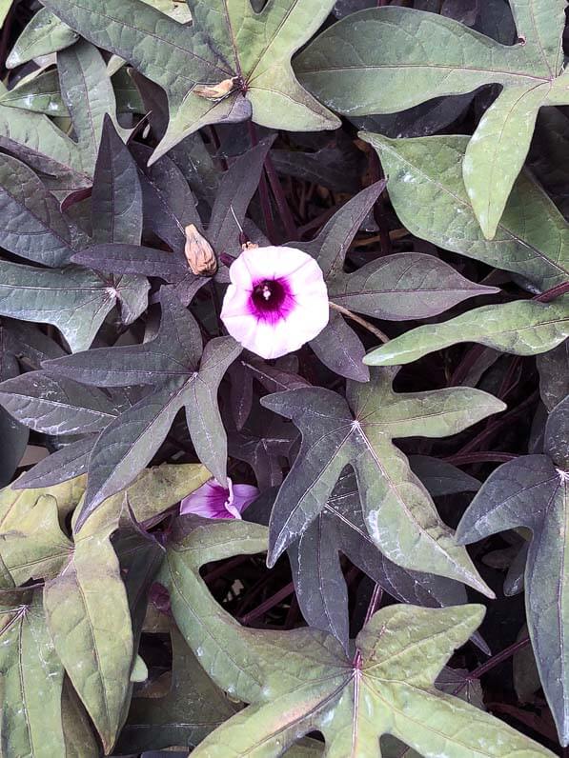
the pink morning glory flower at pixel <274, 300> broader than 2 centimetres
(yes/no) Yes
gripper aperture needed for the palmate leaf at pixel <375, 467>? Approximately 10.6 centimetres.
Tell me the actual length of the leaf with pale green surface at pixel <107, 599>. That's around 12.2 centimetres.
